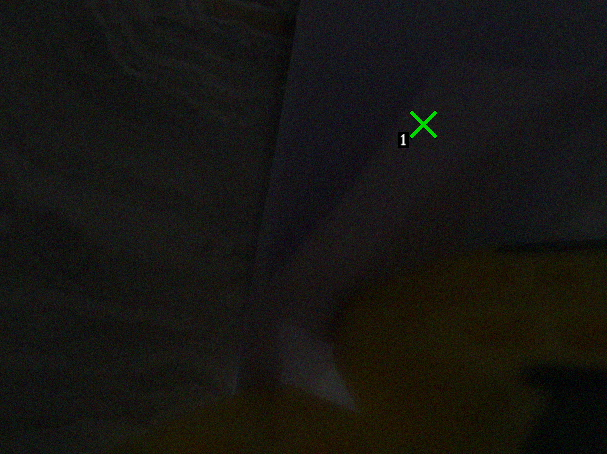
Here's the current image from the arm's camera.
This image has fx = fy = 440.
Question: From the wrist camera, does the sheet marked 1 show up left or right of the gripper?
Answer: Right

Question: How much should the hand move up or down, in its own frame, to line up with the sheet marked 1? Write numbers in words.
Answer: Six centimetres up

